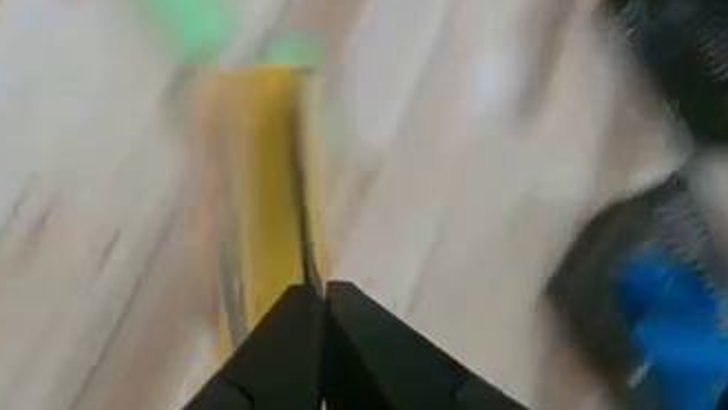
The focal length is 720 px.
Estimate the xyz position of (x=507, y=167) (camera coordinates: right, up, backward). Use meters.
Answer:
(0.077, 0.021, -0.408)

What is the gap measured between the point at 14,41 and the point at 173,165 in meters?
0.076

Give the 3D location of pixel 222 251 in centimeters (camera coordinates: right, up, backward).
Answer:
(-5.8, -1.9, -28.7)

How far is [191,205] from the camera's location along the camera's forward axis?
0.282 m

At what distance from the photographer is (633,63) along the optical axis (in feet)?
1.643

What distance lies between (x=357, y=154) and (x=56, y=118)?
0.464ft

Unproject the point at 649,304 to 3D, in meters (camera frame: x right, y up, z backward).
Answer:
(0.148, -0.052, -0.404)

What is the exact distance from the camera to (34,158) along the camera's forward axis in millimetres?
244

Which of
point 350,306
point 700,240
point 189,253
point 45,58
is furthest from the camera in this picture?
point 700,240

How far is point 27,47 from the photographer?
0.248 m

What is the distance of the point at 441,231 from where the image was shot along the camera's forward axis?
0.368 m

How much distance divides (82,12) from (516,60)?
0.832ft

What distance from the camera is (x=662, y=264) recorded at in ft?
1.387

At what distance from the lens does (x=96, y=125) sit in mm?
261

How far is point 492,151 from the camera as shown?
40.0 centimetres

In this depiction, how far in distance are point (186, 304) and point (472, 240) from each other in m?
0.164

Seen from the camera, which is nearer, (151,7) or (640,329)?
(151,7)

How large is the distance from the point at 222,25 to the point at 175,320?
0.416ft

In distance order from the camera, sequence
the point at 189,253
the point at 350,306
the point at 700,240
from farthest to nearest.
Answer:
the point at 700,240
the point at 189,253
the point at 350,306

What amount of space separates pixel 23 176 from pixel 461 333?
221mm

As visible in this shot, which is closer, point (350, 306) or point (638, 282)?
point (350, 306)

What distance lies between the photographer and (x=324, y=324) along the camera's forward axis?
0.091 m

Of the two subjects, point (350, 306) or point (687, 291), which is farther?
point (687, 291)
